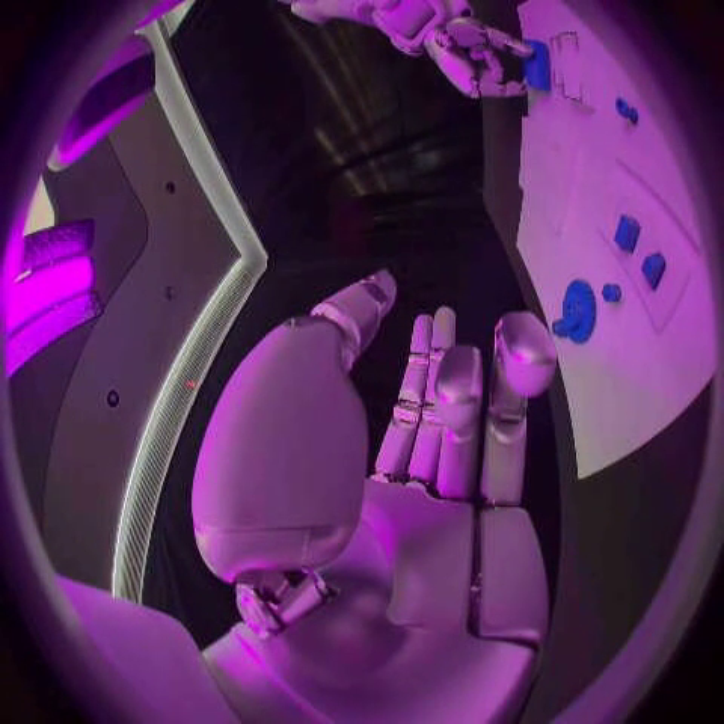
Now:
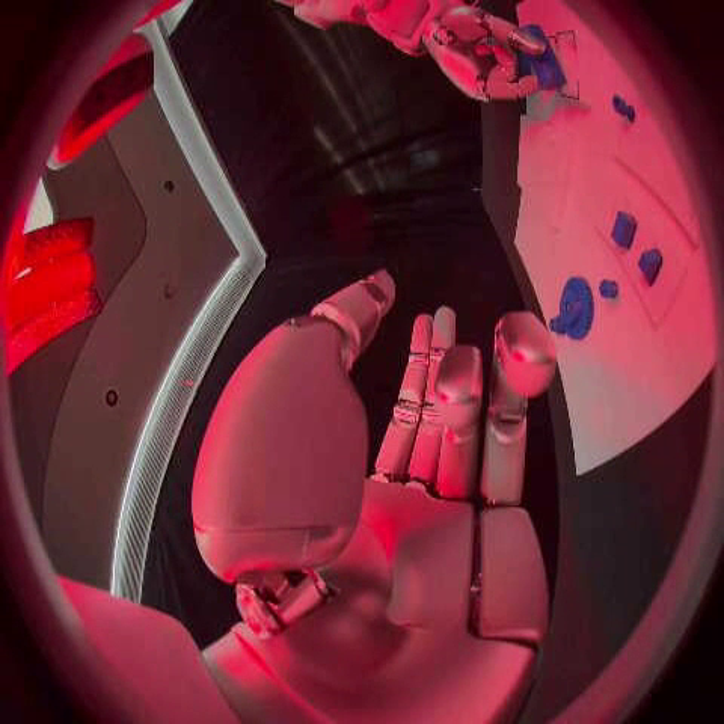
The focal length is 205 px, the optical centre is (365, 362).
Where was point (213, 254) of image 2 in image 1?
[214, 255]
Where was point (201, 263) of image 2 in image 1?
[202, 264]
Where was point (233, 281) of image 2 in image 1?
[234, 282]
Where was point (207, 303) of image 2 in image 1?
[208, 305]
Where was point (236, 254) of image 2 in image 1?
[237, 255]
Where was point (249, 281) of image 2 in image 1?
[250, 282]
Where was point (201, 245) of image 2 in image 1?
[202, 246]
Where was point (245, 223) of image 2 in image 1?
[246, 225]
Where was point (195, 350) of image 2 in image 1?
[196, 351]
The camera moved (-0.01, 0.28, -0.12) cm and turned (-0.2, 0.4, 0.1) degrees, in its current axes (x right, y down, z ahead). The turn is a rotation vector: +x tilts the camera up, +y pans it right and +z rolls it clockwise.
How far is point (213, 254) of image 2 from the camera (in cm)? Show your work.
Match in image 1: (214, 255)
Lens distortion: too large to triangulate
Depth ≈ 137.1 cm
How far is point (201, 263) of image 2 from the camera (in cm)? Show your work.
Match in image 1: (202, 264)
Lens distortion: too large to triangulate
Depth ≈ 129.6 cm
